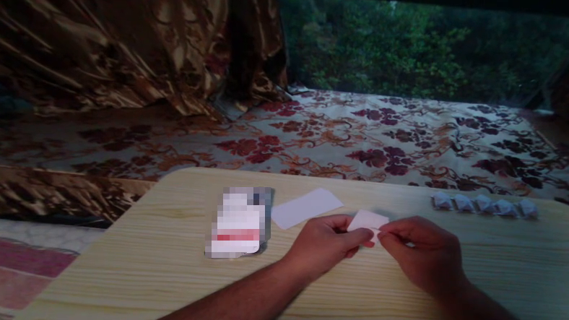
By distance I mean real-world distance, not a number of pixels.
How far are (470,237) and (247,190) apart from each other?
0.377m

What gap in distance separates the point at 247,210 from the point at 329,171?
41.0 centimetres

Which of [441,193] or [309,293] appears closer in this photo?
[309,293]

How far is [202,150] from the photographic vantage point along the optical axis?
900 mm

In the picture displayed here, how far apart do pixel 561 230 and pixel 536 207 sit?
6.4 cm

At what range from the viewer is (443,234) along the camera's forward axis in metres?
0.199

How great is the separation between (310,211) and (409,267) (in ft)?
0.660

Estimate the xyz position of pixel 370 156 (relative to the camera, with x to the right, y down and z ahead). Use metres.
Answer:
(0.305, -0.022, 0.805)

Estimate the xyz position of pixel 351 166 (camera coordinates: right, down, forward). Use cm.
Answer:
(21.9, 2.5, 75.4)

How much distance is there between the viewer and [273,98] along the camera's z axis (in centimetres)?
121.1

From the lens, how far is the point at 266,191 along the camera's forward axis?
39.4 cm

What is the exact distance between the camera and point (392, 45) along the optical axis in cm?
334.0

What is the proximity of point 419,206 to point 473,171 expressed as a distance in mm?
510

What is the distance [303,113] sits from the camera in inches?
44.96

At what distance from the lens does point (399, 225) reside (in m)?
0.229

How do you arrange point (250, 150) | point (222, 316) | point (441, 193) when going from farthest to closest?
1. point (250, 150)
2. point (441, 193)
3. point (222, 316)

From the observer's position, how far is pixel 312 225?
0.862ft

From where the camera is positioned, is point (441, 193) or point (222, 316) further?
point (441, 193)

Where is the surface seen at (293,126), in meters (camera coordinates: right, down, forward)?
(0.043, -0.175, 1.029)

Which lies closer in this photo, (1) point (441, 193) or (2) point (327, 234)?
(2) point (327, 234)

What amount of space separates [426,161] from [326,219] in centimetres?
66.3

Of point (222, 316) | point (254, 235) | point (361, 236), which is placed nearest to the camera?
point (222, 316)

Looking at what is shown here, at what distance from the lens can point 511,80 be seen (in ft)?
16.653
